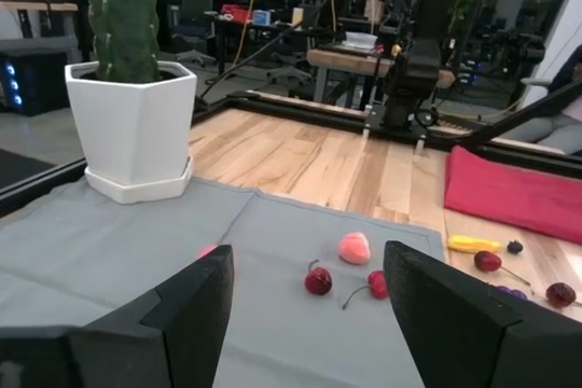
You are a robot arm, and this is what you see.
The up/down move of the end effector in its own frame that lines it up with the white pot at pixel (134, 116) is 12 millimeters up.
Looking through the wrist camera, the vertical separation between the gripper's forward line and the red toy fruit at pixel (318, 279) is 115 millimeters down.
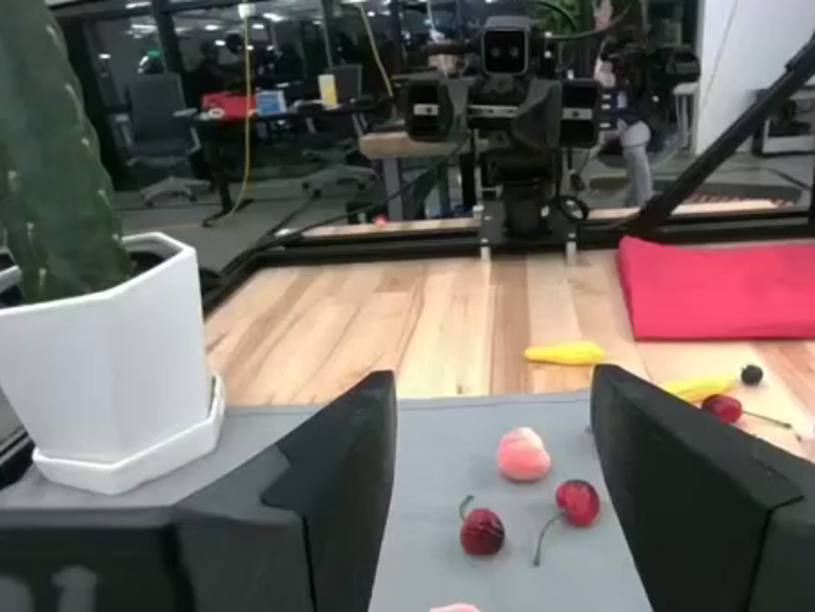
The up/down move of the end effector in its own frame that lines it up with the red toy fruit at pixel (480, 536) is 170 millimeters down.
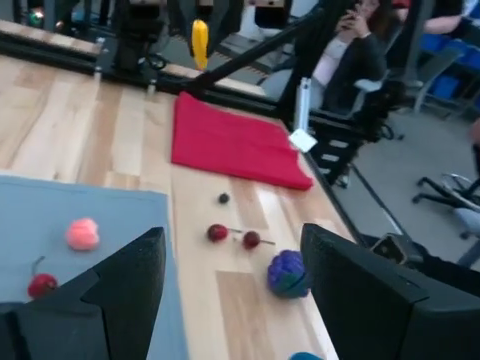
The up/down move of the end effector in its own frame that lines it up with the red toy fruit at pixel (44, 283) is 116 millimeters down.
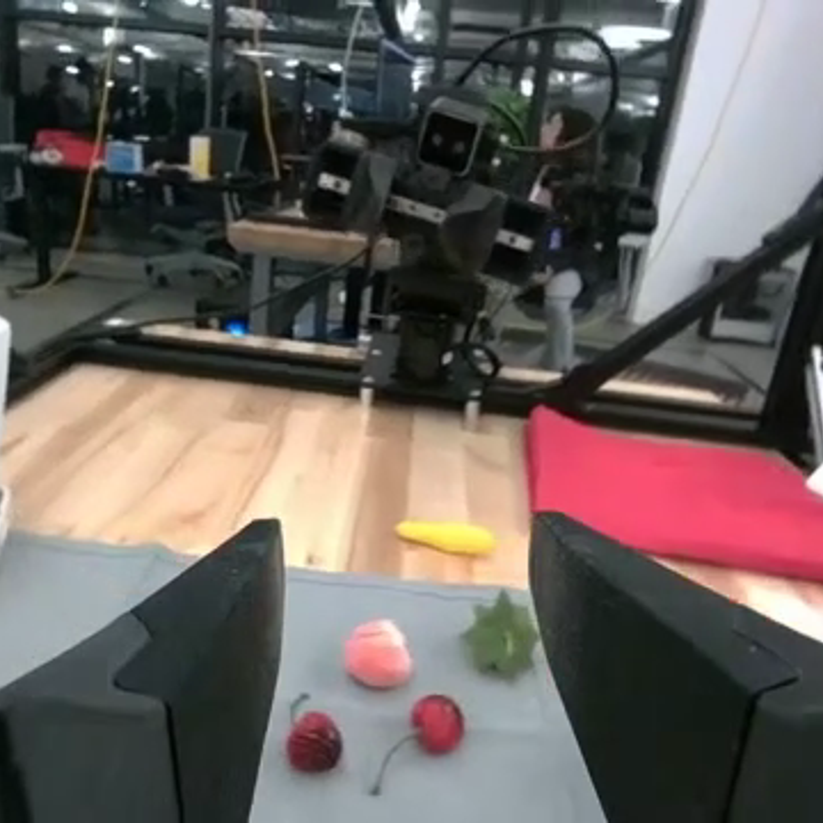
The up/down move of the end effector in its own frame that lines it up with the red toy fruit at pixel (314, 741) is 175 millimeters down.
